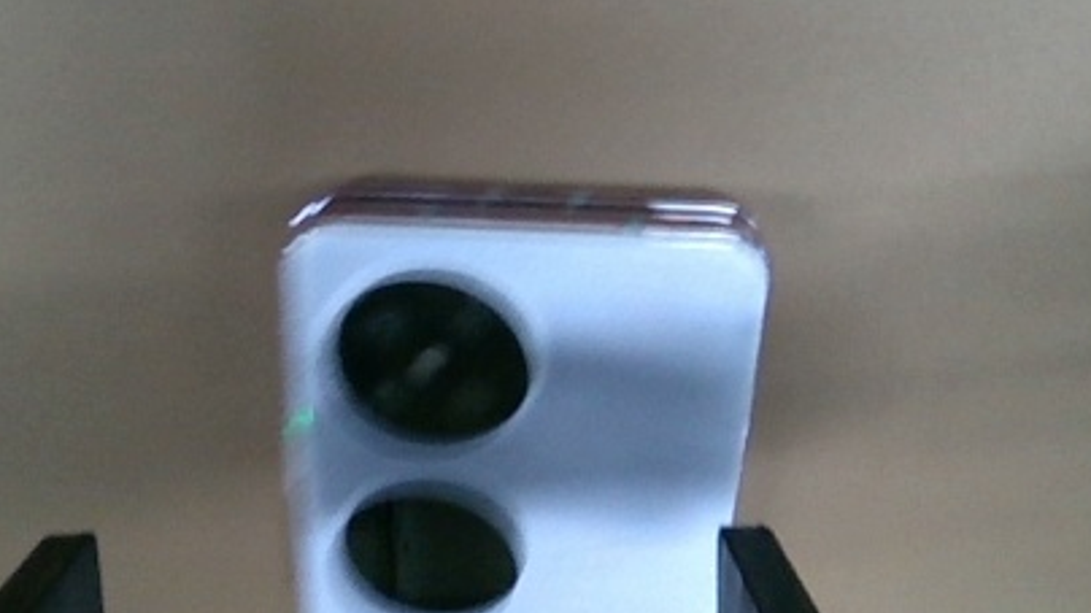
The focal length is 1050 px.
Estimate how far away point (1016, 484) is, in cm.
19.1
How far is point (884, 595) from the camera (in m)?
0.20
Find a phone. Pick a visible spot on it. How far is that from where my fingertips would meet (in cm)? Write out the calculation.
Where the fingertips would meet: at (410, 546), depth ≈ 16.4 cm
Phone: at (522, 363), depth ≈ 17.1 cm
Ahead = object depth − fingertip depth = 17.1 − 16.4 = 0.7 cm
Right of the fingertips ≈ 1.8 cm
Down from the fingertips ≈ -2.8 cm
Straight-line distance = √(ahead² + right² + down²) = √(0.7² + 1.8² + (-2.8)²) = 3.4 cm
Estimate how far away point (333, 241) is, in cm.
16.5
